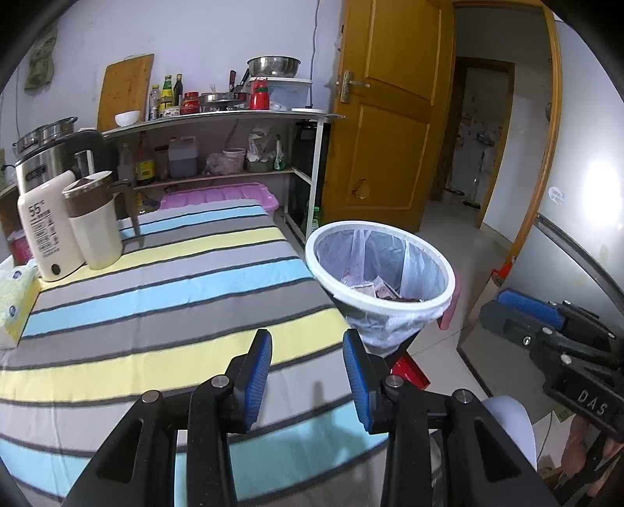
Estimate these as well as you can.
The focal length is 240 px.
is pixel (429, 395) nearer to camera compared to pixel (321, 359)
Return a boolean.
Answer: True
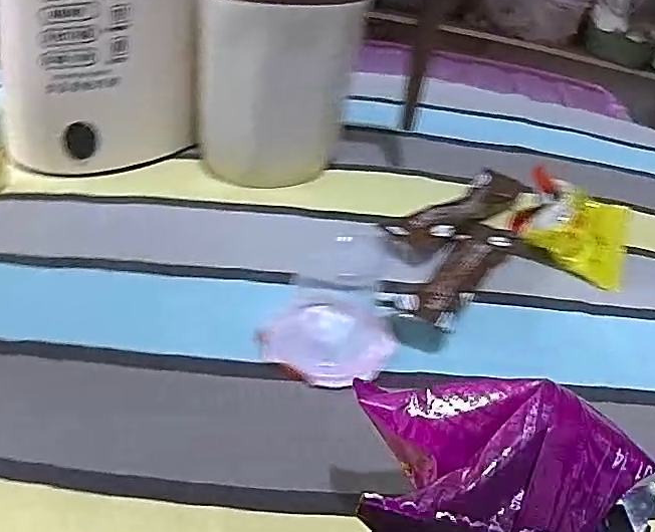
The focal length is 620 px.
is pixel (615, 91) nearer to camera compared to pixel (57, 223)
Return a boolean.
Answer: False
